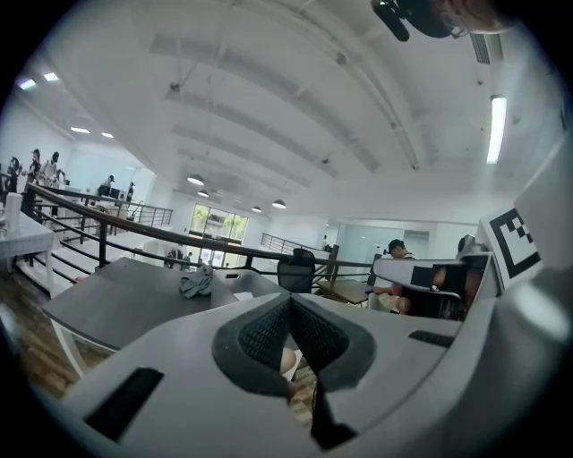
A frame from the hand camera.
Distance of the surface at (372, 161) from the lens (centimetres)? Return JSON. -> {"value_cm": 311}
Distance of the surface at (257, 242) from the lens (centimetres)? Return JSON. -> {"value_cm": 749}
Distance of the grey garment at (198, 284) from the lens (centimetres)? Return JSON. -> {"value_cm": 67}
Distance of the surface at (221, 177) from the lens (centimetres)? Return JSON. -> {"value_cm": 575}
Distance of the surface at (322, 280) from the lens (centimetres)? Return JSON. -> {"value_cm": 177}
Distance of the surface at (243, 139) from the lens (centimetres)? Return JSON. -> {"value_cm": 355}
Could you check if the surface at (329, 129) is closer to the camera than 200cm? Return JSON. -> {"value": false}
In three-dimensional space, how far apart are the surface at (372, 161) and the grey garment at (198, 284) (centimetres)? Return JSON. -> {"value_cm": 427}
